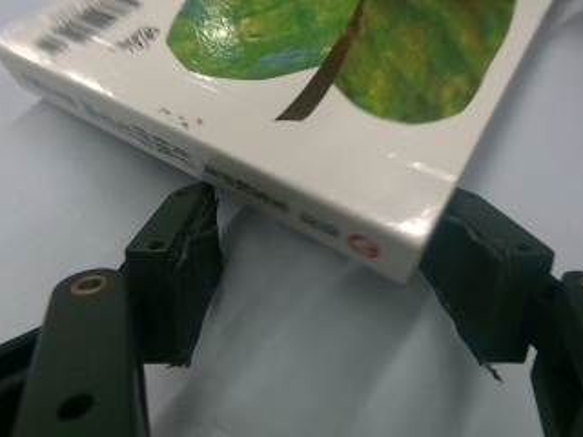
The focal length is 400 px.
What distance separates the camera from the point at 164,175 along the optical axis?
11.7 cm

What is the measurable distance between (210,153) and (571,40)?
0.151 m

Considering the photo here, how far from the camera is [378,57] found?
99 millimetres

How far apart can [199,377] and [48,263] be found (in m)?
0.051

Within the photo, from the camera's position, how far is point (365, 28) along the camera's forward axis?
0.345ft

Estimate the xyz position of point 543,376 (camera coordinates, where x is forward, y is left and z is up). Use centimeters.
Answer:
(6.3, -4.1, -2.5)

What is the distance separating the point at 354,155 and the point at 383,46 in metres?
0.038

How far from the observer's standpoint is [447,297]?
83 millimetres

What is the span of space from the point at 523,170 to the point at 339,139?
0.073 meters

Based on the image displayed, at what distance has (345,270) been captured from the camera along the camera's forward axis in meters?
0.106

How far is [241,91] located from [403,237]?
0.165ft

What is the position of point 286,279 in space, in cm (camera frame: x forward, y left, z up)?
(10.5, 0.1, -1.6)

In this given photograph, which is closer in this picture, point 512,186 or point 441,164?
point 441,164

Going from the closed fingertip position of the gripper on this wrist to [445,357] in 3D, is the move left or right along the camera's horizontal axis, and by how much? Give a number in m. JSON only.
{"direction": "right", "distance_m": 0.026}

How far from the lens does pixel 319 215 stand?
0.082 m

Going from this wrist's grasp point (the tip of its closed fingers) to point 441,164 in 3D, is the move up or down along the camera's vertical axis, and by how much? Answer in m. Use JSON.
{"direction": "up", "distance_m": 0.018}

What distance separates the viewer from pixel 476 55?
100 millimetres

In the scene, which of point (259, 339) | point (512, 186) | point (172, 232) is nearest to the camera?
point (172, 232)

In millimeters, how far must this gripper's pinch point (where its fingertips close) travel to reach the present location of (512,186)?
59

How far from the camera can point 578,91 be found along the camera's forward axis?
138 millimetres

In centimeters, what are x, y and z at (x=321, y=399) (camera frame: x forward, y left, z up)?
(9.2, -0.7, -4.2)

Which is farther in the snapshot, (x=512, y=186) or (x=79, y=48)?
(x=512, y=186)

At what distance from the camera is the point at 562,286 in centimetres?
6.3

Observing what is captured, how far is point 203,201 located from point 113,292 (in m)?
0.029

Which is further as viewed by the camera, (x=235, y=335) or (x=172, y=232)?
(x=235, y=335)

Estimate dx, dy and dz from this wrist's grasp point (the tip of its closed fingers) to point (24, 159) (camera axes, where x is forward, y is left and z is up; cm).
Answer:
(0.6, 9.2, 2.4)

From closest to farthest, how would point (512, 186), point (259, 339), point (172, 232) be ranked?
1. point (172, 232)
2. point (259, 339)
3. point (512, 186)
